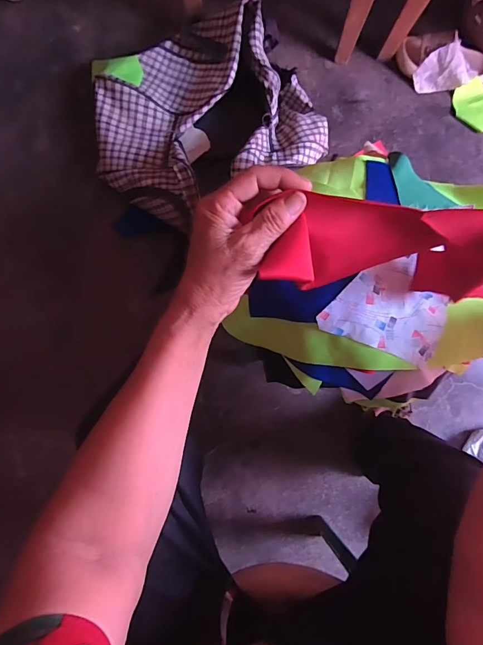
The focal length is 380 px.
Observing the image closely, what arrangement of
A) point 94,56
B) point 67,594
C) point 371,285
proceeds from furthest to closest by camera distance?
point 94,56 → point 371,285 → point 67,594

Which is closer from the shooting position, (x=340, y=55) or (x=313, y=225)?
(x=313, y=225)

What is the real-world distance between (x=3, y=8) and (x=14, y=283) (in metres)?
0.578

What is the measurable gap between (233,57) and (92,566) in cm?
84.6

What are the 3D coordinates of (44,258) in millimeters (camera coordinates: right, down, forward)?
(-436, -141, 836)

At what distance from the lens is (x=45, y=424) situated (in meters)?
0.838

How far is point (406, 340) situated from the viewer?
18.23 inches

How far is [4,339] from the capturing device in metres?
0.790

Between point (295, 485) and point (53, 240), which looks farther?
point (53, 240)

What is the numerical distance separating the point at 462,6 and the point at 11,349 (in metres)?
1.258

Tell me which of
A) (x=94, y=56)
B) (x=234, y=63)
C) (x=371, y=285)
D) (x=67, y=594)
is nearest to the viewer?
(x=67, y=594)

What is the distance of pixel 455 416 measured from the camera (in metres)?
0.784

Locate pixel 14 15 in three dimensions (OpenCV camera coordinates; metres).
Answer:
(-0.481, -0.649, 0.809)

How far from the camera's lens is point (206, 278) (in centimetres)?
27.1

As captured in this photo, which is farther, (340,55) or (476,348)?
(340,55)

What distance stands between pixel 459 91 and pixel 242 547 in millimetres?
1110

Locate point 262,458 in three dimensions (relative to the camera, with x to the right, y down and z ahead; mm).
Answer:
(41, 270, 747)

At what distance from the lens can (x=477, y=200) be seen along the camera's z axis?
1.754ft

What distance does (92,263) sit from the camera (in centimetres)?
88.8

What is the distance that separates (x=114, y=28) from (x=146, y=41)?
0.228 ft

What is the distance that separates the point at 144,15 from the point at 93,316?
2.235ft

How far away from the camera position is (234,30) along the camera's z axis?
751mm

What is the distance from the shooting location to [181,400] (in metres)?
0.294
